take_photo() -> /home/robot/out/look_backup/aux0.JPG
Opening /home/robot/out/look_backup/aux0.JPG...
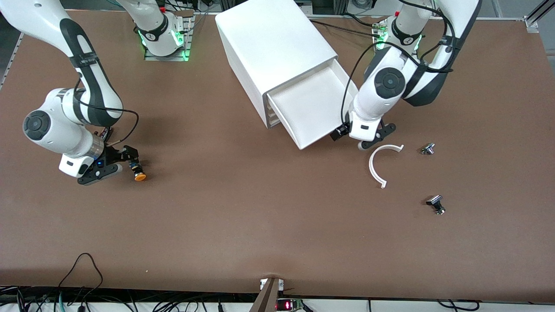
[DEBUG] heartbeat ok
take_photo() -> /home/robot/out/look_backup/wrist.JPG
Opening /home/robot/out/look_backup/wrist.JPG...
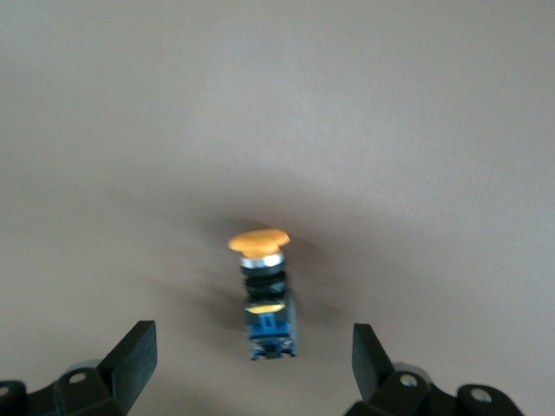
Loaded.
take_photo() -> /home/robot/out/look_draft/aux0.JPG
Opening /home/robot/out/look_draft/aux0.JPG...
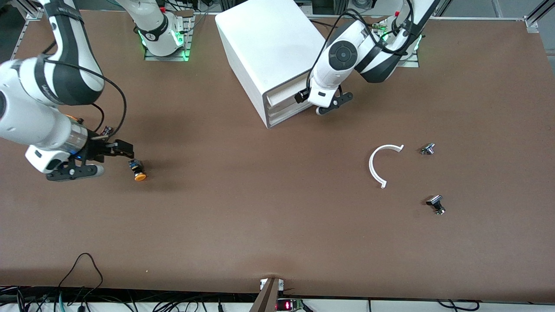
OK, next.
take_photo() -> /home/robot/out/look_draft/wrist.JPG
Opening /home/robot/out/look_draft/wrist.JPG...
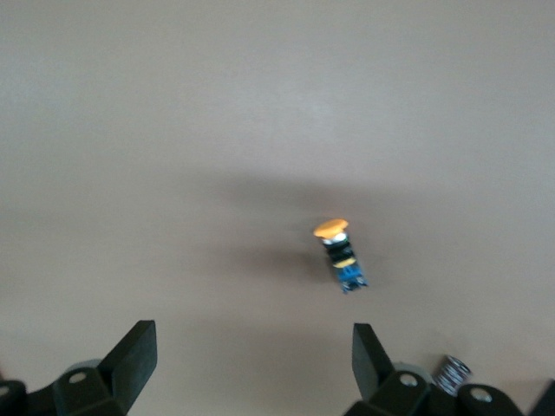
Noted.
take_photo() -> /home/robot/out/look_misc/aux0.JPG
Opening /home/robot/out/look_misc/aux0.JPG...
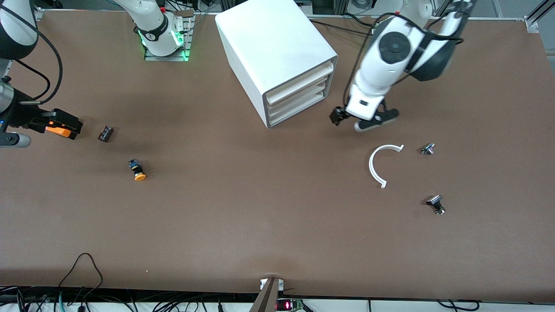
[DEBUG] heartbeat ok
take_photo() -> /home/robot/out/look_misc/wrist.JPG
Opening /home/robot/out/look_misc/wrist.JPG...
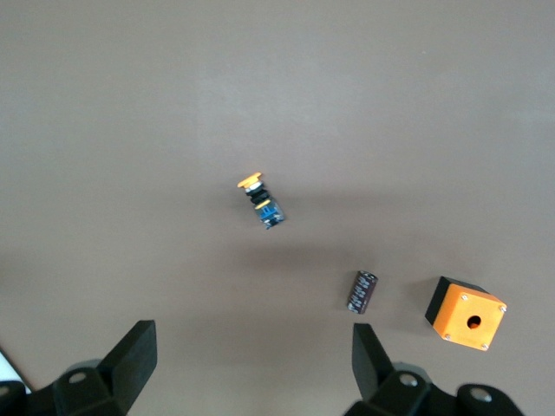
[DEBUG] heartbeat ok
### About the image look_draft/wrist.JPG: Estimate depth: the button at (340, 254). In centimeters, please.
~37.6 centimeters.

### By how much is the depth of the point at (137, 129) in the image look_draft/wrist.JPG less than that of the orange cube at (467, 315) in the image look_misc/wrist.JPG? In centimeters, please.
8.6 centimeters.

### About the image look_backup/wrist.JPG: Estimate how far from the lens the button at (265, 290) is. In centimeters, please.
~21.3 centimeters.

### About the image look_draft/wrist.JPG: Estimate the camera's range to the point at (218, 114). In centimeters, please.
~38.8 centimeters.

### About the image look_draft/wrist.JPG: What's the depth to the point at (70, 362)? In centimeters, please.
~46.7 centimeters.

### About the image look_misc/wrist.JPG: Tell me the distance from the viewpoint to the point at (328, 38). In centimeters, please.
~47.0 centimeters.

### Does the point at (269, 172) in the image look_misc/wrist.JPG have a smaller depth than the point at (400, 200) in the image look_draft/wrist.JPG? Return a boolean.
False

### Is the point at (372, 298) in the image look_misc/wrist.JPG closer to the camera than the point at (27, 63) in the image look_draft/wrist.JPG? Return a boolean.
False

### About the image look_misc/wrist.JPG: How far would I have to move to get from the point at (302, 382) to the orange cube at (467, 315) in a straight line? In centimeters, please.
~29.0 centimeters.

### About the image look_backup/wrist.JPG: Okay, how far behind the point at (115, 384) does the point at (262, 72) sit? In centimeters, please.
~11.1 centimeters.

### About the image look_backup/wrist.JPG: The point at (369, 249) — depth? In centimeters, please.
~23.4 centimeters.

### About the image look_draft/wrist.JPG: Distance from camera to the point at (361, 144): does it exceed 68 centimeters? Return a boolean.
False

